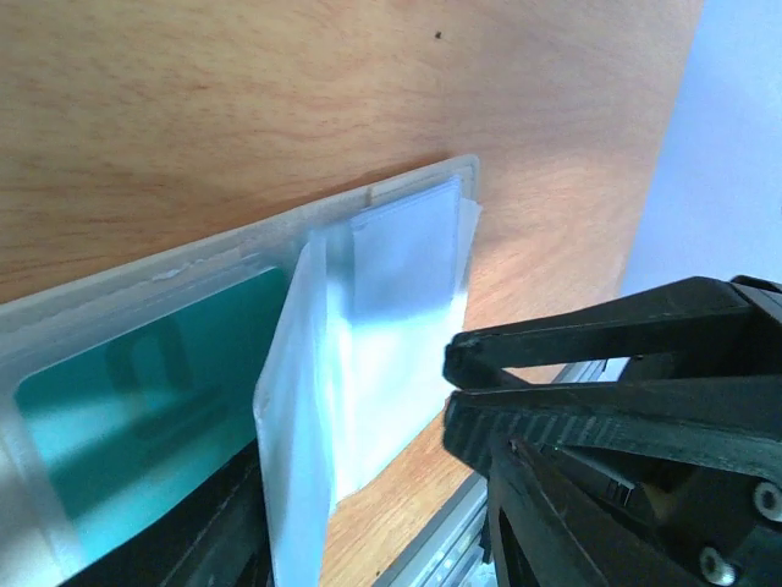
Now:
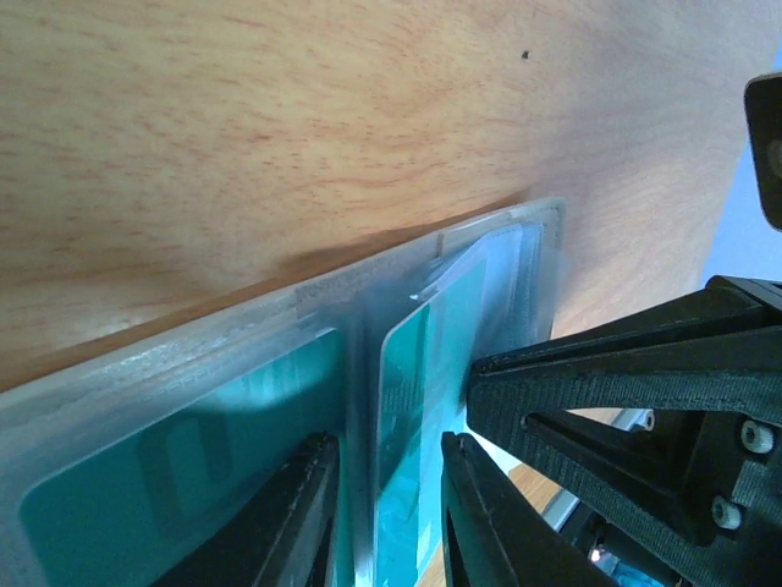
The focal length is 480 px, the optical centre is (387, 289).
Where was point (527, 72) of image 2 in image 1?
[440, 51]
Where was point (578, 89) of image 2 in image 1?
[492, 71]
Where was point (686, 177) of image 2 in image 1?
[606, 162]
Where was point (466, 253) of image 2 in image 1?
[387, 207]
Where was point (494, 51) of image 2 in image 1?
[408, 30]
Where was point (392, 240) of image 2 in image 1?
[319, 189]
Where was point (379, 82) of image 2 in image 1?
[303, 48]
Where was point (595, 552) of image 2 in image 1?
hidden
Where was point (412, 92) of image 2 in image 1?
[333, 59]
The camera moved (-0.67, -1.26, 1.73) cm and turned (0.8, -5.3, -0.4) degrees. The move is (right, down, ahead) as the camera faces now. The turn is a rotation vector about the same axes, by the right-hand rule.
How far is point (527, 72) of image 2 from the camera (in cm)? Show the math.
In image 1: (440, 51)
Lens distortion: small
Without the rotation = (440, 51) rotated by (-0.8, 5.3, 0.4) degrees = (487, 56)
Shift in x = 487 - 527 = -40 px
Pixels from centre = 487 - 387 = 100 px
Depth = (focal length * move right - pixels from centre * move ahead) / shift = (480 * (-0.67) - 100 * 1.73) / (-40) = (-321.6 - 173) / (-40) = -494.6 / (-40) = 12.4 cm
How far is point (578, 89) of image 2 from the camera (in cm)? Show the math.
In image 1: (492, 71)
Lens distortion: small
Without the rotation = (492, 71) rotated by (-0.8, 5.3, 0.4) degrees = (540, 75)
Shift in x = 540 - 578 = -38 px
Pixels from centre = 540 - 387 = 153 px
Depth = (focal length * move right - pixels from centre * move ahead) / shift = (480 * (-0.67) - 153 * 1.73) / (-38) = (-321.6 - 264.69) / (-38) = -586.29 / (-38) = 15.4 cm
